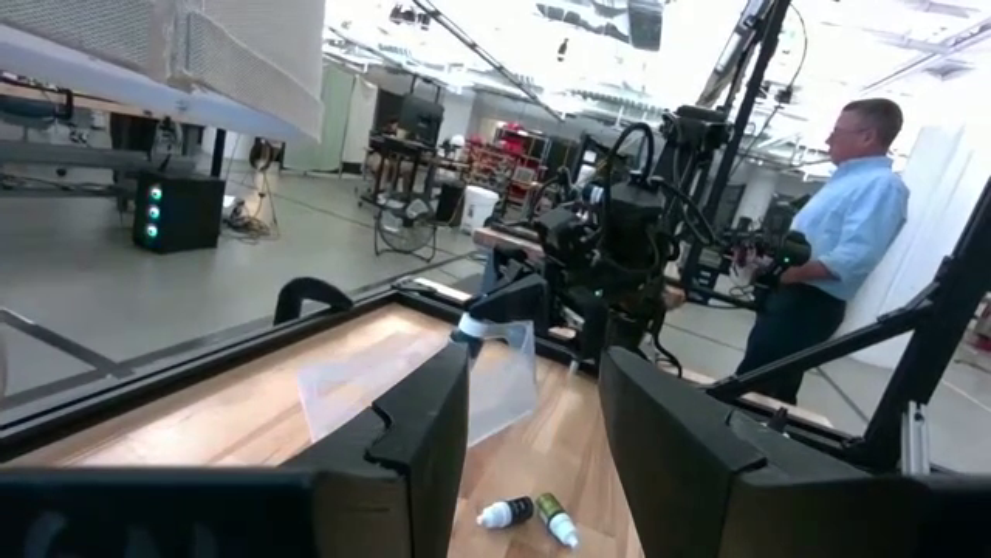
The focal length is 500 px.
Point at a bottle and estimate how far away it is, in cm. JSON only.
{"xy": [511, 512], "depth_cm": 40.8}
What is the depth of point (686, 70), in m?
5.00
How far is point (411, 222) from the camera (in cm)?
524.7
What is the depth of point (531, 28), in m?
5.23
